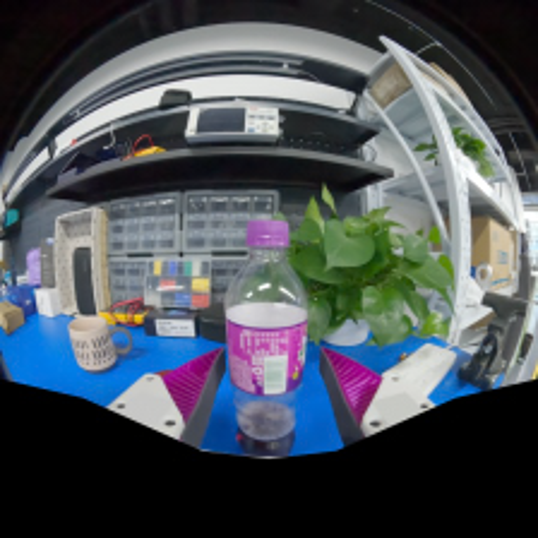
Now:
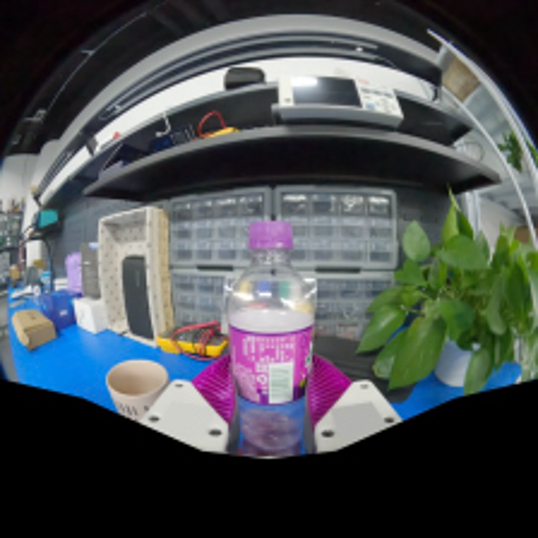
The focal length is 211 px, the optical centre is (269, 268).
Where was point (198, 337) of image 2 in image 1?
[128, 310]
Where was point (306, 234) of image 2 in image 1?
[205, 226]
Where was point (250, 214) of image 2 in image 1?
[166, 213]
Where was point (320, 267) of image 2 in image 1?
[215, 252]
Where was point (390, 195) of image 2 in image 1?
[273, 194]
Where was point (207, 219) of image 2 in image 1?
[135, 217]
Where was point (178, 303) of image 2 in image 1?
[114, 286]
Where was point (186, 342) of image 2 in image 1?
[120, 314]
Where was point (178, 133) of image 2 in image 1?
[120, 145]
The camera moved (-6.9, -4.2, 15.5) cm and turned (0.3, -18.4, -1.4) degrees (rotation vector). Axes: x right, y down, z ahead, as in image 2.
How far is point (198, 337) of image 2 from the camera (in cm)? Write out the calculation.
Same point in image 1: (128, 310)
Lens distortion: too large to triangulate
Estimated depth: about 44.7 cm
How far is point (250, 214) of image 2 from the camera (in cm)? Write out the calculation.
Same point in image 1: (166, 213)
Lens distortion: too large to triangulate
Estimated depth: about 45.8 cm
